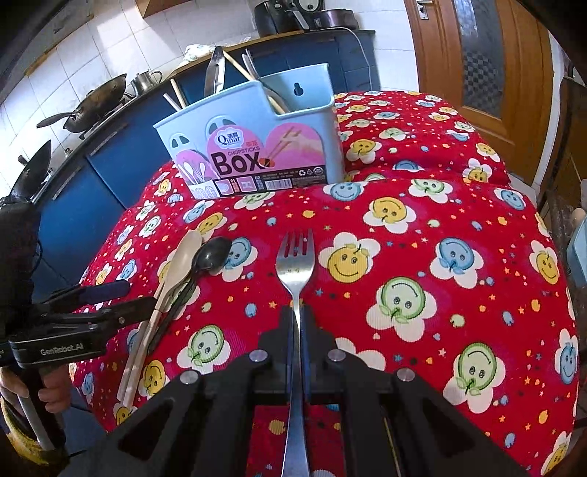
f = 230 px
Query: Can you tell me which is farther away, the point at <244, 359> or the point at <188, 244>?
Result: My answer is the point at <188, 244>.
Query: How far do you reckon the point at <245, 402> is from the point at <188, 244>? Round it.
Result: It comes to 17 centimeters.
Query: How much distance lies between the point at <263, 216> and the point at <233, 224>, point to point? Round it.
Result: Just about 3 centimeters.
Query: Let me know whether the point at <263, 216> is farther from the camera than 12 centimeters. True or false?
Result: True.
Query: In this picture, how far from the camera is the point at <245, 402>? Round it.
Result: Roughly 5 centimeters from the viewpoint.
Query: Is the point at <317, 91> nearer to the point the photo was taken from than the point at <334, 272>? True or false?
Result: False.
